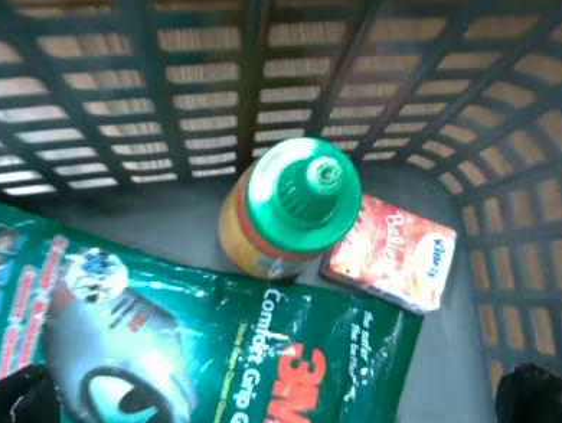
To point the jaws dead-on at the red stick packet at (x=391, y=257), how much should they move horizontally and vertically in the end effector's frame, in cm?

Go 6.5 centimeters right and 7.1 centimeters down.

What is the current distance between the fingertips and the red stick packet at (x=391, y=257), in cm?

20.0 centimeters away.

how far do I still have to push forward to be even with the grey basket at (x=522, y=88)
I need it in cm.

13.7 centimeters in the pointing direction.

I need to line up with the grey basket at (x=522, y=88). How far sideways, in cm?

Maybe 10.4 centimeters right.

